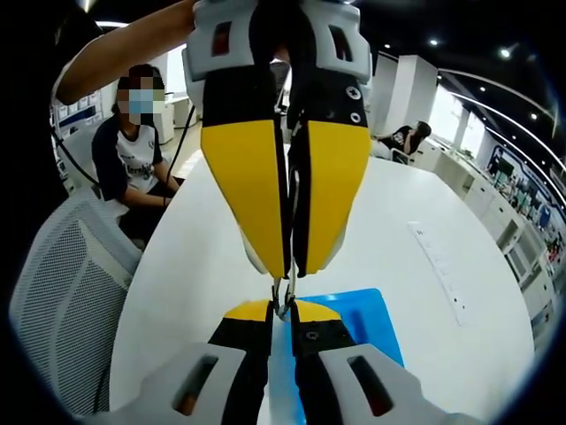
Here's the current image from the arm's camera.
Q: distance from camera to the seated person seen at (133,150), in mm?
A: 559
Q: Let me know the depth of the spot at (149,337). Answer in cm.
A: 15.6
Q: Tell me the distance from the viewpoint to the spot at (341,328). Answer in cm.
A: 7.2
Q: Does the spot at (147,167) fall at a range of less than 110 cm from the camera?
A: Yes
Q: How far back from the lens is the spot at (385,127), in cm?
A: 359.5
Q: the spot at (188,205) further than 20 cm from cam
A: Yes
